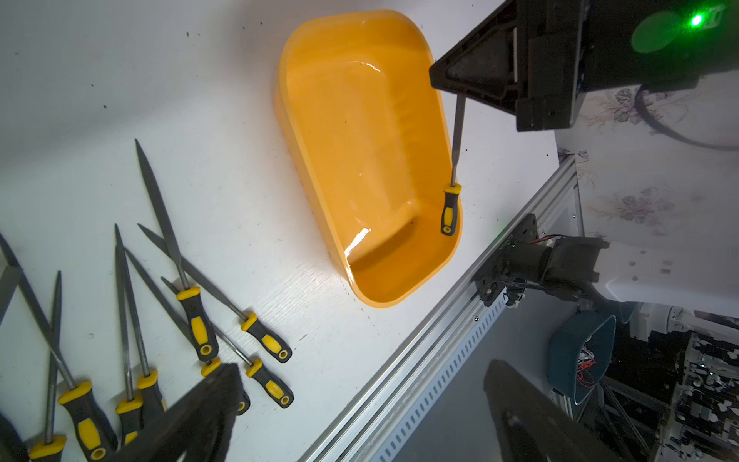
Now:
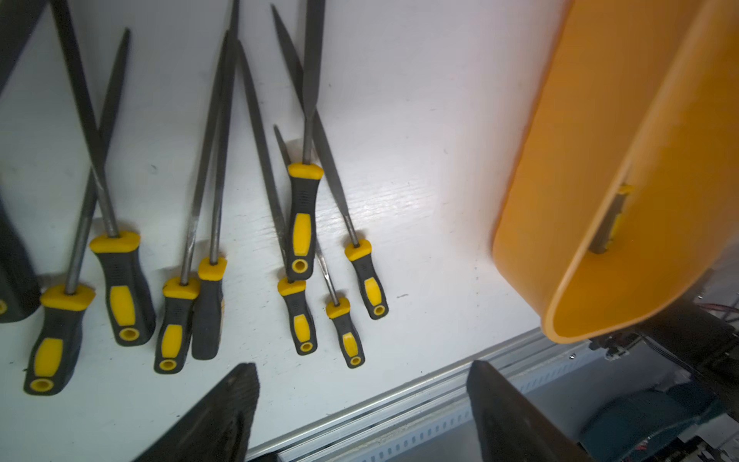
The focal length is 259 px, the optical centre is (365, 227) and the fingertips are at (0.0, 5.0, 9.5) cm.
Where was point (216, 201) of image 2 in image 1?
[137, 335]
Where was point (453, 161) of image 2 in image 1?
[288, 241]
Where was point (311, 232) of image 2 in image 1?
[205, 325]
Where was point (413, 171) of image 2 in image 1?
[264, 259]
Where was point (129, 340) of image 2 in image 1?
[99, 458]
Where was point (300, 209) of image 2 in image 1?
[192, 316]
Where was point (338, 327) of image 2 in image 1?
[259, 380]
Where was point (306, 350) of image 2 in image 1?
[242, 409]
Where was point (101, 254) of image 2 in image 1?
[66, 403]
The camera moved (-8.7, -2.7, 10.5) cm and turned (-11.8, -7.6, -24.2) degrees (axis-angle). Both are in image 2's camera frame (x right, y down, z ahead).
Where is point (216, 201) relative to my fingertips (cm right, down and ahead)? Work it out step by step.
Match in image 1: (137, 335)
Lens distortion: small
Without the rotation = (137, 335) rotated by (11.8, 7.6, 24.2) degrees = (186, 189)
Parallax in x = 186 − 216 = -30 px
Pixels from centre = 186 − 365 = -179 px
Depth = (focal length × move right − pixels from centre × move ahead) ÷ parallax = (259 × (-8.7) − (-179) × 10.5) ÷ (-30) = (-2253.3 − (-1879.5)) ÷ (-30) = -373.8 ÷ (-30) = 12.5 cm
Right of the camera = (x − centre x) × depth ÷ focal length = (216 − 365) × 12.5 ÷ 259 = -7.2 cm
Down from the camera = (y − centre y) × depth ÷ focal length = (201 − 227) × 12.5 ÷ 259 = -1.3 cm
Offset = (right, down, depth) − fingertips = (-7.2, -1.3, 12.5) − (0.0, 5.0, 9.5) = (-7.2, -6.3, 3.0) cm
Between the fingers? no
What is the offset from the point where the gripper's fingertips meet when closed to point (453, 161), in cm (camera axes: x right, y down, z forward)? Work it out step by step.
Match in image 1: (288, 241)
Lens distortion: small
Without the rotation = (288, 241) rotated by (11.8, 7.6, 24.2) degrees = (334, 164)
Parallax in x = 334 − 453 = -119 px
Pixels from centre = 334 − 365 = -31 px
Depth = (focal length × move right − pixels from centre × move ahead) ÷ parallax = (259 × (-8.7) − (-31) × 10.5) ÷ (-119) = (-2253.3 − (-325.5)) ÷ (-119) = -1927.8 ÷ (-119) = 16.2 cm
Right of the camera ≈ 5.5 cm
Down from the camera ≈ -3.9 cm
Offset = (right, down, depth) − fingertips = (5.5, -3.9, 16.2) − (0.0, 5.0, 9.5) = (5.5, -8.9, 6.7) cm
Between the fingers? no
